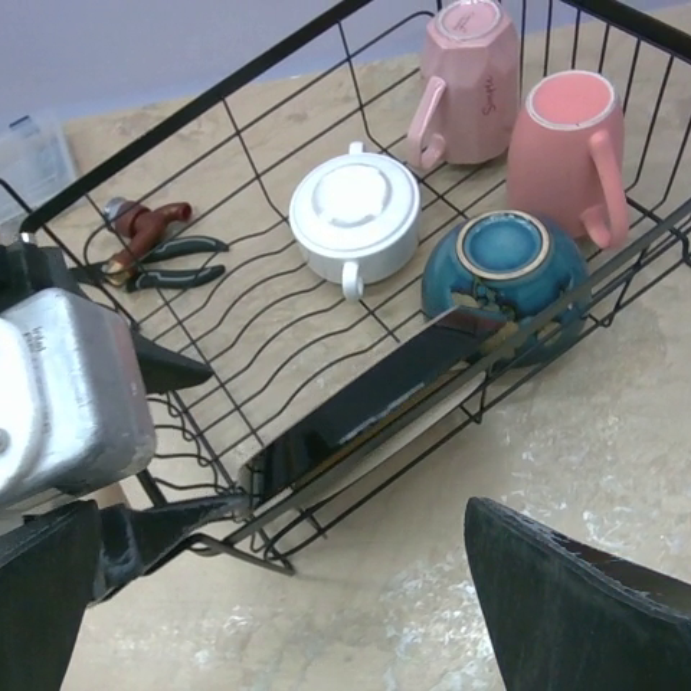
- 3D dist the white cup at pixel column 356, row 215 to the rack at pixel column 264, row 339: 13.4 centimetres
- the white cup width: 10.8 centimetres
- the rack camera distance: 54.7 centimetres
